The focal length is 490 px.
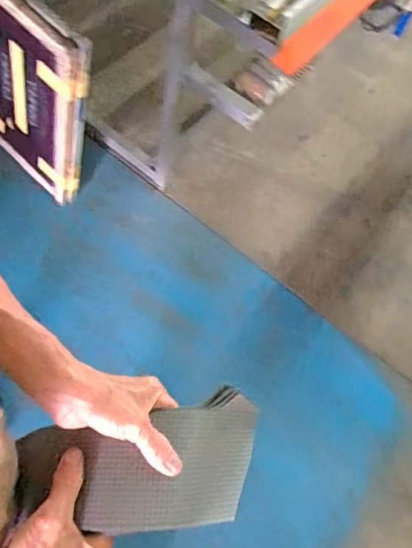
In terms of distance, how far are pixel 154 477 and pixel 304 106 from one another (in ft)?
5.32

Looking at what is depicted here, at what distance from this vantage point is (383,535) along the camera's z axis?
49.18 inches

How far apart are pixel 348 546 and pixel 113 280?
0.96 meters

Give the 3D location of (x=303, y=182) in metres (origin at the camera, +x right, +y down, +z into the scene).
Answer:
(0.331, -0.311, 1.700)

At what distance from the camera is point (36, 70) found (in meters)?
1.22

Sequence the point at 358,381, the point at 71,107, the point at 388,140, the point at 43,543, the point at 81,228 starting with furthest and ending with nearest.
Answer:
the point at 388,140 > the point at 81,228 > the point at 358,381 > the point at 71,107 > the point at 43,543

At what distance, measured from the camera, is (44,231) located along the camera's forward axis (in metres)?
1.60

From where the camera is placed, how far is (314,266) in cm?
156.7

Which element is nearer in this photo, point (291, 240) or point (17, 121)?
point (17, 121)

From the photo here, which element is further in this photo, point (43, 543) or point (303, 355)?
point (303, 355)

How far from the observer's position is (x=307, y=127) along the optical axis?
1.76 metres

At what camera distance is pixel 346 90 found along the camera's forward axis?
73.68 inches

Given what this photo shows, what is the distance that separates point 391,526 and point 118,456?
108.5 centimetres

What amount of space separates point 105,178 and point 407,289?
102.5 cm

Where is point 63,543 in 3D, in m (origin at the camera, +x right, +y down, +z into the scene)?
(-0.119, 0.225, 0.408)

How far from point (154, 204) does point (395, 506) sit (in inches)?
43.13

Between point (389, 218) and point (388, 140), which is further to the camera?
point (388, 140)

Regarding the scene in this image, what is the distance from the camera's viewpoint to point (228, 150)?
1703mm

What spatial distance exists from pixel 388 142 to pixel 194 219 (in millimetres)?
780

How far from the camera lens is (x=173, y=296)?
1530 millimetres

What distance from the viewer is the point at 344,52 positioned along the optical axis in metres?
1.91

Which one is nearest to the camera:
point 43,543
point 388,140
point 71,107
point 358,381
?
point 43,543

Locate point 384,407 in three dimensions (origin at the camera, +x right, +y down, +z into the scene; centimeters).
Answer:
(50.1, 37.4, 140.4)
